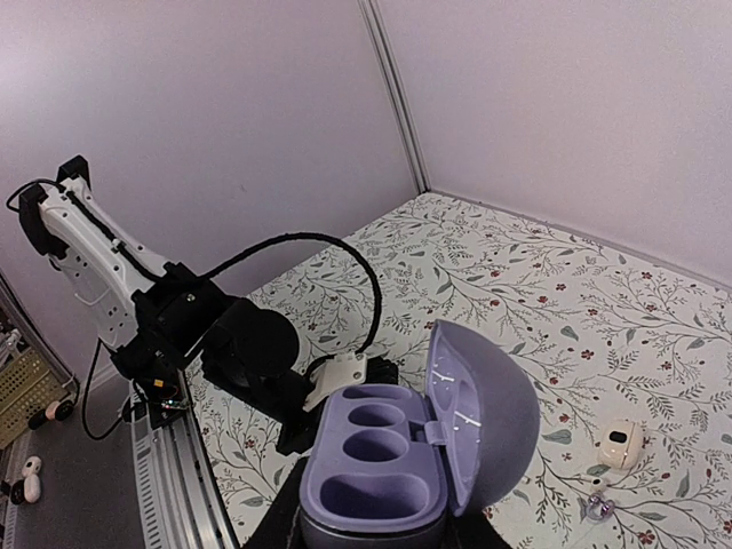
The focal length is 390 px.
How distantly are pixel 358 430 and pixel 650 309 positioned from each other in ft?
1.772

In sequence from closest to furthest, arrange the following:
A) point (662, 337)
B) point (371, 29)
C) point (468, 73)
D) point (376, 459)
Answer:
point (376, 459) < point (662, 337) < point (468, 73) < point (371, 29)

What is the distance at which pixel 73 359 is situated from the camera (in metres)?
0.709

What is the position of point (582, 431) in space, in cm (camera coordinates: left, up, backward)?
(-23.3, -17.2, -35.3)

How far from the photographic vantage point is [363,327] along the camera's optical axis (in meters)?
0.621

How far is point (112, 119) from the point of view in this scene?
24.54 inches

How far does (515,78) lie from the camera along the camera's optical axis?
607mm

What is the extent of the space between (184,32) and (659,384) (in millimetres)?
987

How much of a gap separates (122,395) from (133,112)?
56.8 centimetres

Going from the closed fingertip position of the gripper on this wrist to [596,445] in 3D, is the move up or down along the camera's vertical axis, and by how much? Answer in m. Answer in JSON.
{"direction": "down", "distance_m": 0.129}

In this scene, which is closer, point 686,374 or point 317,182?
point 686,374

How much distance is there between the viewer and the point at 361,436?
81 millimetres

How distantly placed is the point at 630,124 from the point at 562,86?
0.437 feet

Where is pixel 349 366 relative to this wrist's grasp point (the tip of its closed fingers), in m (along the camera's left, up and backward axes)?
(0.018, -0.037, -0.273)

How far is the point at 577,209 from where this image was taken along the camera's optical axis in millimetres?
639

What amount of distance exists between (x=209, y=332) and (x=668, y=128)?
0.626m

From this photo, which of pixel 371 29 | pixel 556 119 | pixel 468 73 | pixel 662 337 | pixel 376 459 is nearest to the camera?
pixel 376 459

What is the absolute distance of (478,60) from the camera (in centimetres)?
65.1

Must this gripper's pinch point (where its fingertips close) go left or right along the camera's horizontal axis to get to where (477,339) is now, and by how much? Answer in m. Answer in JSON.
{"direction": "right", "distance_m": 0.024}

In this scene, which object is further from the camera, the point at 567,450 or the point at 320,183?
the point at 320,183

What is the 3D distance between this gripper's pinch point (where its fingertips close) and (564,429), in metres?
0.366

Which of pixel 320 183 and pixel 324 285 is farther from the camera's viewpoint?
pixel 320 183

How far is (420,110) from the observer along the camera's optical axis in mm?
883

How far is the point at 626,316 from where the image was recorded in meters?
0.455

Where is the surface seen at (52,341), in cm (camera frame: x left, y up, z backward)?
(71.2, -15.5, -67.2)

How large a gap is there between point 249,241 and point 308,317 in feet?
0.915

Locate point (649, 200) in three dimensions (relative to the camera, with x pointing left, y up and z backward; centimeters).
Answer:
(-44.5, 11.4, -49.7)
